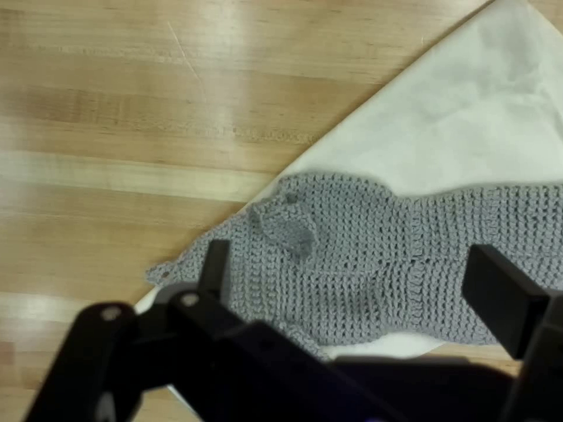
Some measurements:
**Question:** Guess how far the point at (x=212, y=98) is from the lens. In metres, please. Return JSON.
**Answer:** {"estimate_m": 0.333}

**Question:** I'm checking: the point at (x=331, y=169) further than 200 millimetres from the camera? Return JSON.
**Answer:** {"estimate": true}

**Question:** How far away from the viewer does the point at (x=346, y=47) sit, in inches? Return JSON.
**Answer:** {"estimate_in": 12.7}

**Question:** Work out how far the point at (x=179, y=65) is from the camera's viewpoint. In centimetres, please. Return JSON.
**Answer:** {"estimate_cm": 32.5}

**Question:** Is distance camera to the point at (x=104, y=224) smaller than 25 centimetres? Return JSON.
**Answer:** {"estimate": false}

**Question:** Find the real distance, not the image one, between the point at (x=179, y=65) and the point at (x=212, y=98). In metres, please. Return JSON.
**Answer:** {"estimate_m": 0.034}

